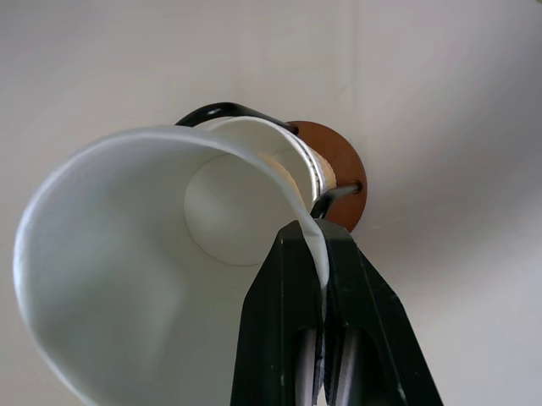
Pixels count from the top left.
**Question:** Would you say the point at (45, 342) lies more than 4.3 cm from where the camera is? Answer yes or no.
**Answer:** Yes.

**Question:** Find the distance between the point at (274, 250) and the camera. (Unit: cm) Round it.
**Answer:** 7 cm.

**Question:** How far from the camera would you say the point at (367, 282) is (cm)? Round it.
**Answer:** 6 cm.

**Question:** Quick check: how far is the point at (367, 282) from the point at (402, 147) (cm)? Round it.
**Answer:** 21 cm.

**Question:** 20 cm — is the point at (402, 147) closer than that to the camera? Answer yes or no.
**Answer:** No.

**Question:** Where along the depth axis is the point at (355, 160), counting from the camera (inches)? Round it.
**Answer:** 10 in.

